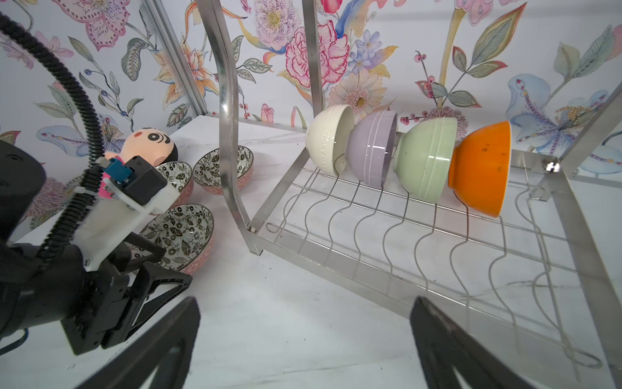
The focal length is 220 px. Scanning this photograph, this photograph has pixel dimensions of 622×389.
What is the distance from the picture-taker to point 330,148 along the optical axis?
32.5 centimetres

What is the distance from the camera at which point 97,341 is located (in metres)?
0.18

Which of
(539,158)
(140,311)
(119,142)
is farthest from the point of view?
(119,142)

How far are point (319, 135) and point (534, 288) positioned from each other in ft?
1.06

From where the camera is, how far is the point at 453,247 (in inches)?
11.89

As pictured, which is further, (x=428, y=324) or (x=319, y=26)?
(x=319, y=26)

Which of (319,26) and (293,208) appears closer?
(293,208)

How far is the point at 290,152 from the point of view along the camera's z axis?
0.52m

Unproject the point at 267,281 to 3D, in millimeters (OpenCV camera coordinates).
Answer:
(-51, 130, 310)

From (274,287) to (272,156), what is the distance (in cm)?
29.2

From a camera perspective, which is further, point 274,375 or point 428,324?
point 274,375

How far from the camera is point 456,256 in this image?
0.982 ft

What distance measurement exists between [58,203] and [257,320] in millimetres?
583

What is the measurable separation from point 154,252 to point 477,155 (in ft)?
1.35

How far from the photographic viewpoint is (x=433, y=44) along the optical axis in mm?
390

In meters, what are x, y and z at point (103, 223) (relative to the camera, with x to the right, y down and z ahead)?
(-0.180, 0.033, 0.195)

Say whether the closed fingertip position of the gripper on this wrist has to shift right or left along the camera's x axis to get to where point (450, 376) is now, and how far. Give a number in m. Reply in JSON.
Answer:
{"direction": "right", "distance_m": 0.053}

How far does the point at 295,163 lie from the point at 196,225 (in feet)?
0.64

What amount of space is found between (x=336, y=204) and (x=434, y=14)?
343 millimetres

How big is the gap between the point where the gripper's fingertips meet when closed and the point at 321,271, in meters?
0.16

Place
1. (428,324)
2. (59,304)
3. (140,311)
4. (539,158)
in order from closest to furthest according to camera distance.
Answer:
(428,324) → (59,304) → (140,311) → (539,158)

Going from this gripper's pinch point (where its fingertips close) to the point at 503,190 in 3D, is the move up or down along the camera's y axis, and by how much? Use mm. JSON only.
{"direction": "up", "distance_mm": 43}

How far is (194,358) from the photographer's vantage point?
10.14 inches

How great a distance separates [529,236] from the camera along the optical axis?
1.000ft

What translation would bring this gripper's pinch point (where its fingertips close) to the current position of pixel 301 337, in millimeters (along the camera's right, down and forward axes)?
(-1, 121, 165)

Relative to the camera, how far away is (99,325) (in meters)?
0.18

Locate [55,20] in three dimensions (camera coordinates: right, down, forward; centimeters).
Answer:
(-51.0, -31.5, 44.5)
